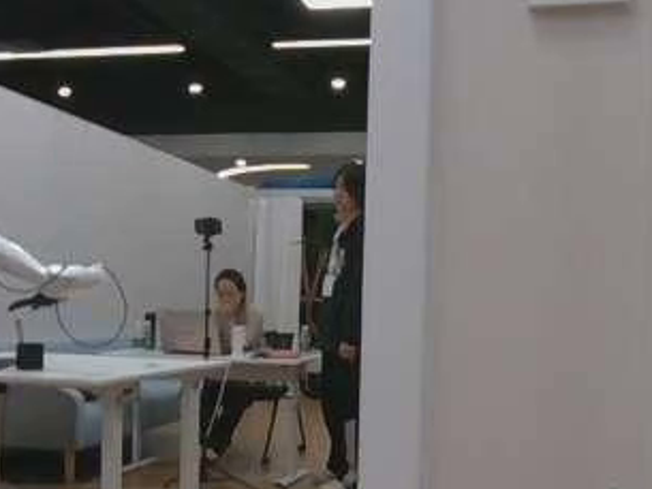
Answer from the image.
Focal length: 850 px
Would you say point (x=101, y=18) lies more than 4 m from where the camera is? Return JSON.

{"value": true}

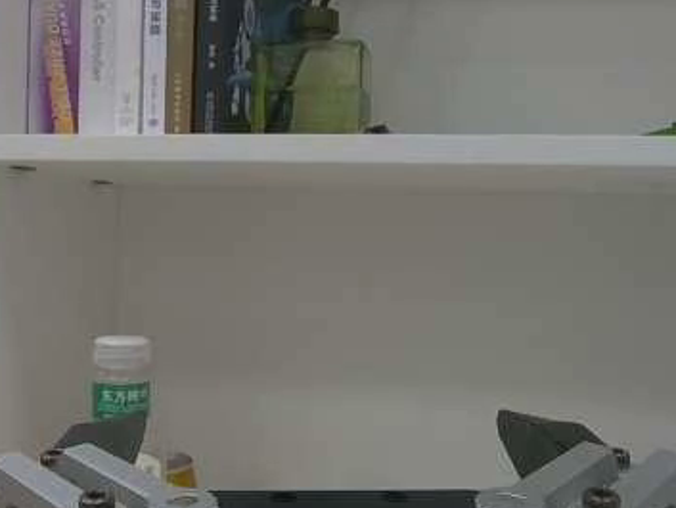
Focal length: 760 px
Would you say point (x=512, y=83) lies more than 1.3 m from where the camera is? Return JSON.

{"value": false}

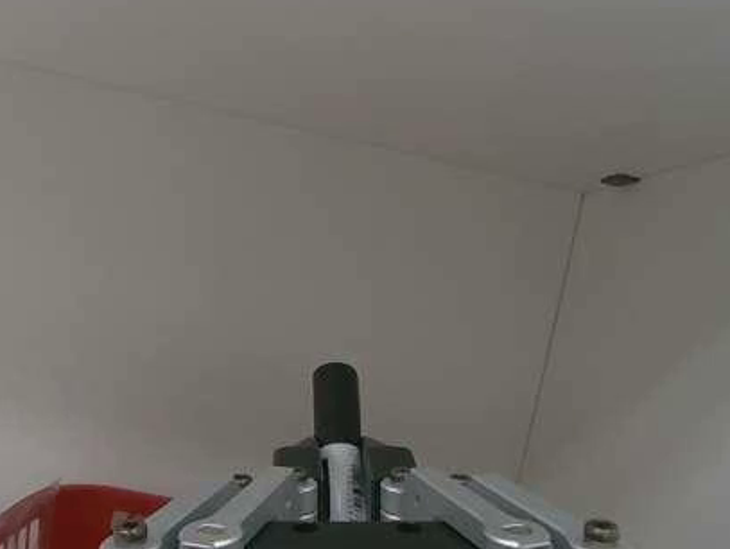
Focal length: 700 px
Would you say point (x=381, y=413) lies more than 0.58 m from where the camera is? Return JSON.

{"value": false}

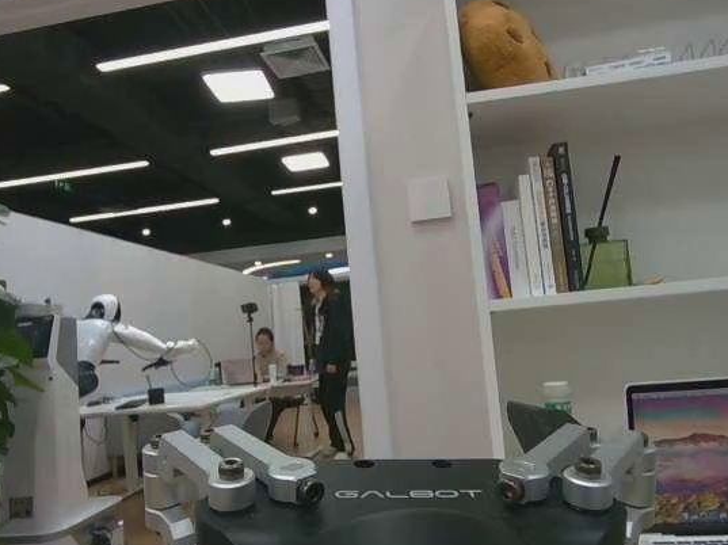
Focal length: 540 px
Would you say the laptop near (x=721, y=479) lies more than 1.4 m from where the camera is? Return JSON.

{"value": false}

